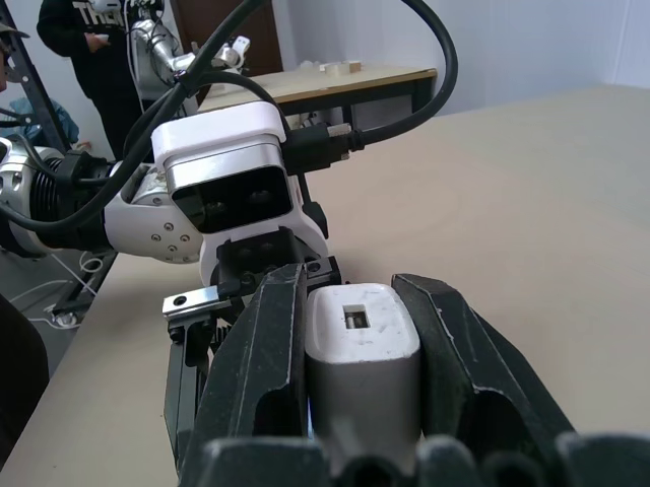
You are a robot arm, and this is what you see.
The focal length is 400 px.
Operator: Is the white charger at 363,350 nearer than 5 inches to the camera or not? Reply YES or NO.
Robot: YES
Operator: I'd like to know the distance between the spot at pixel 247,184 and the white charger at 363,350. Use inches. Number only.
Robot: 3.8
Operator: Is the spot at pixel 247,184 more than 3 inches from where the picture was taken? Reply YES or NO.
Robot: YES
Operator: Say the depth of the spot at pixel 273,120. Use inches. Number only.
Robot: 6.1
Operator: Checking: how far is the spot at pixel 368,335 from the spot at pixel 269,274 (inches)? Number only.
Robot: 1.0
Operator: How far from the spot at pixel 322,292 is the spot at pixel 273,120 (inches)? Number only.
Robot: 3.5
